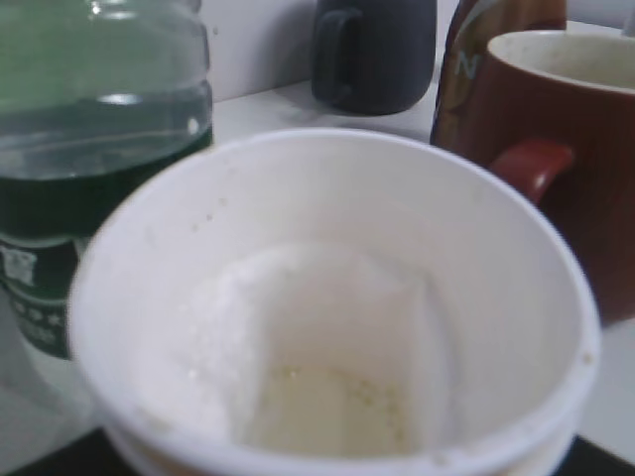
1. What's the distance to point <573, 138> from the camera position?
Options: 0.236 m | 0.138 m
0.138 m
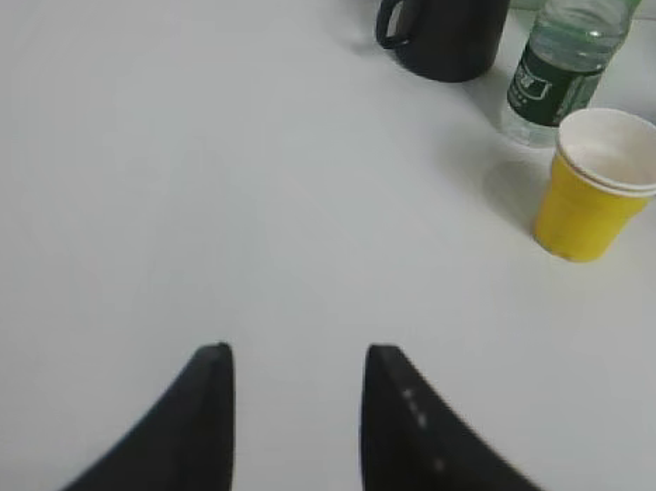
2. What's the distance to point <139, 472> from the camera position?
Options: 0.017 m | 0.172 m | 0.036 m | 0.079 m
0.079 m
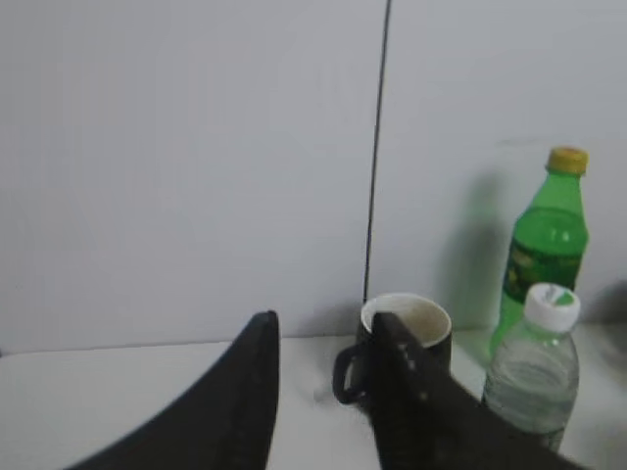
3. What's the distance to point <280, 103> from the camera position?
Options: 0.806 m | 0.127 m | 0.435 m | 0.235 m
0.435 m
